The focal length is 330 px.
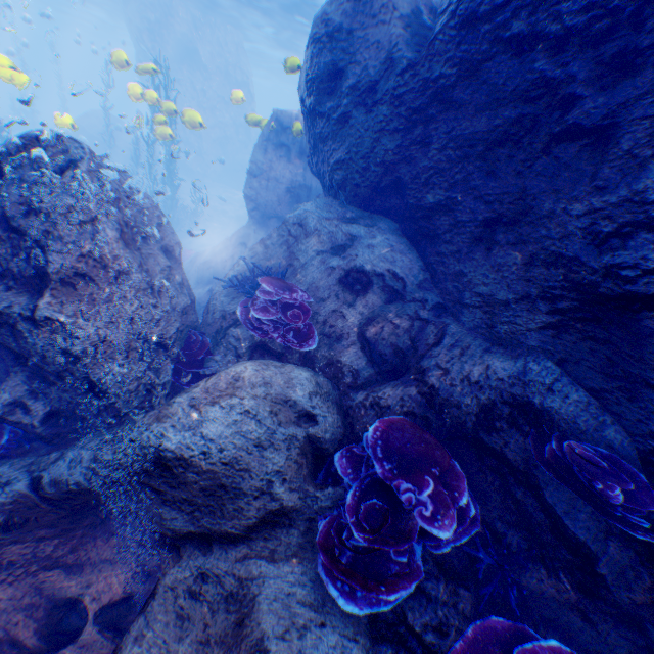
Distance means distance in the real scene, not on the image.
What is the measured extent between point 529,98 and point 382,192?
2545 millimetres

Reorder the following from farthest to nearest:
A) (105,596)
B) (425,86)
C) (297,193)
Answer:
(297,193) → (425,86) → (105,596)

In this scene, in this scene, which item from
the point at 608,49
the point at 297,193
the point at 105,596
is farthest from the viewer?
the point at 297,193

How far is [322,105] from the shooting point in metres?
6.08

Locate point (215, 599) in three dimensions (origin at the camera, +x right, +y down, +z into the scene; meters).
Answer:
(-0.98, 2.38, 2.86)

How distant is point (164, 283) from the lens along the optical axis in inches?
181

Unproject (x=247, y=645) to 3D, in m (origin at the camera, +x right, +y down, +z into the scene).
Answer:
(-0.59, 2.38, 2.45)

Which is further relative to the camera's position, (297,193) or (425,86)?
(297,193)

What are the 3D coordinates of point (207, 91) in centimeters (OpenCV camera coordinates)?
(-1063, -2104, 2920)

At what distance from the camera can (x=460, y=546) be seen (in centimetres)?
349

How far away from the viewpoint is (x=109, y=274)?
150 inches

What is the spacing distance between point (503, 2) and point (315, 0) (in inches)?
872

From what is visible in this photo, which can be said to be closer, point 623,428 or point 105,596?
point 623,428

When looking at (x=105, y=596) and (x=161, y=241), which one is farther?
(x=161, y=241)

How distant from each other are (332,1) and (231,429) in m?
7.07

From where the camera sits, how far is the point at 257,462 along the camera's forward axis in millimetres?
3080

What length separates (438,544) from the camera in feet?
10.2

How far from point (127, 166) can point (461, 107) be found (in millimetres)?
34223

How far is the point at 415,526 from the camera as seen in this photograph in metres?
2.75

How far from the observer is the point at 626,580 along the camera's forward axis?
2.75m

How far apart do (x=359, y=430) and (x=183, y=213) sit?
22.3 metres

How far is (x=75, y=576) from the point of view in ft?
12.3

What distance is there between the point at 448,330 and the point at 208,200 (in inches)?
1016
